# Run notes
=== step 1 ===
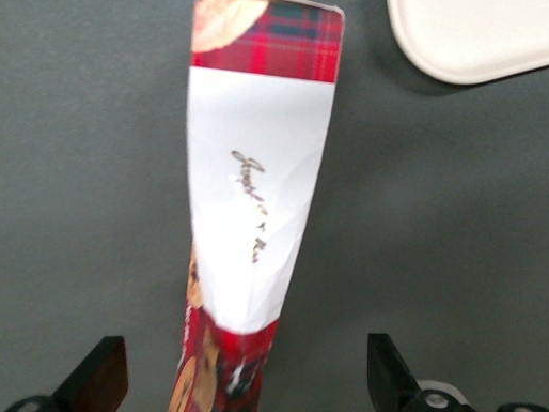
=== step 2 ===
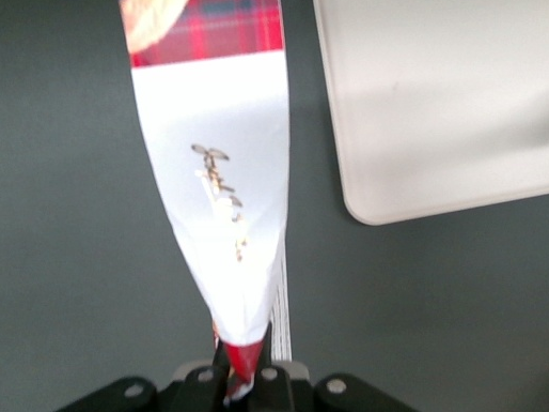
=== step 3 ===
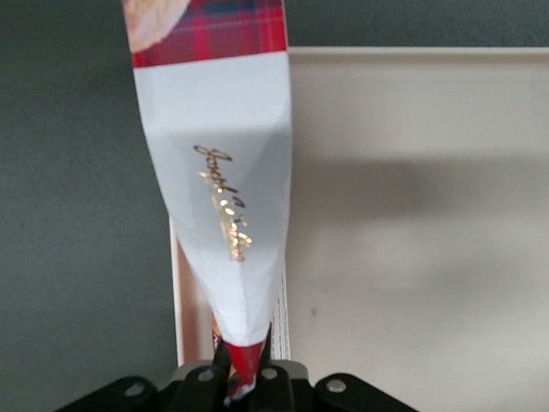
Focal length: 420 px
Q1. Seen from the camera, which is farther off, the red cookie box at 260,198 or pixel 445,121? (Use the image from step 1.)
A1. pixel 445,121

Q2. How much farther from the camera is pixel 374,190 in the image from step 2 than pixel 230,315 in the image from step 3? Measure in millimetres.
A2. 311

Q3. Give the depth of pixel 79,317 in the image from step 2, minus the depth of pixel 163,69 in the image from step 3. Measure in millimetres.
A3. 367

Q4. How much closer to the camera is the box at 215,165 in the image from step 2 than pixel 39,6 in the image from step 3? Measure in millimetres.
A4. 71

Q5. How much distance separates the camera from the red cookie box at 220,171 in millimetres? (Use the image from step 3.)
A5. 105

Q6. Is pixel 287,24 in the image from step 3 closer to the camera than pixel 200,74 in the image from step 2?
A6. no

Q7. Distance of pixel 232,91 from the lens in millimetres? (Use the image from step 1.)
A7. 107

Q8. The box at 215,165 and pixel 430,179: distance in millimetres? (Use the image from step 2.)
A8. 356

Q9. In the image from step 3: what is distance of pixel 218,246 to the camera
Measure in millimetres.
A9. 112

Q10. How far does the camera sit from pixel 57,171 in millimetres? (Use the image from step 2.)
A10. 428

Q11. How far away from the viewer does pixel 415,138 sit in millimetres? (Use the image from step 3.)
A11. 210

